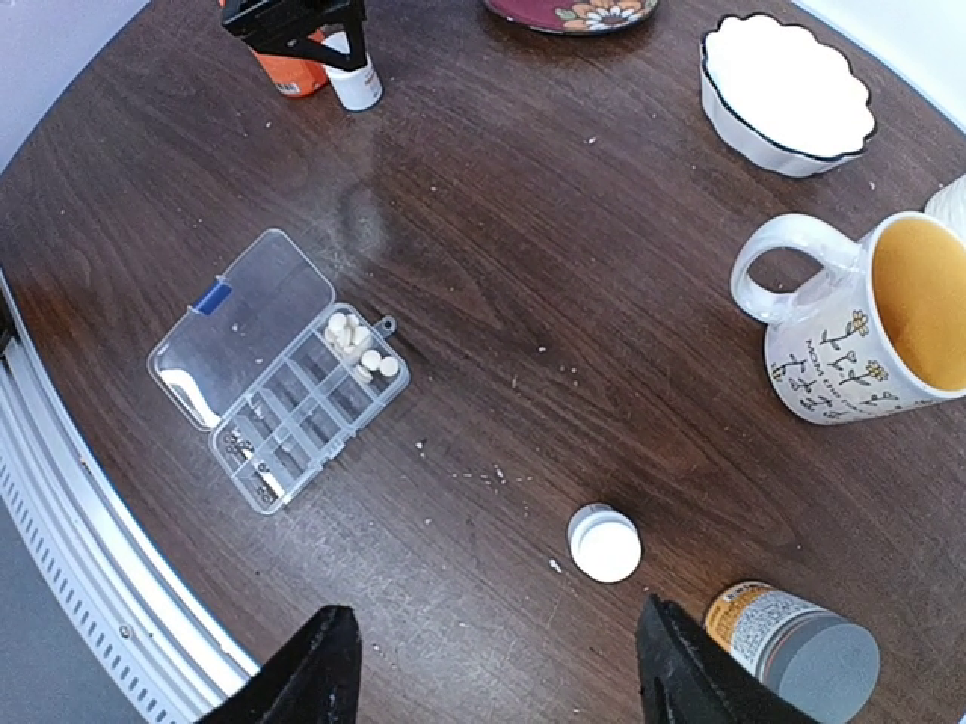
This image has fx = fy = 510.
Input: Provide the 3D position vector of the small white bottle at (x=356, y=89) in the camera's frame, axes x forward, y left, z up, in mm.
Output: (325, 96, 192)
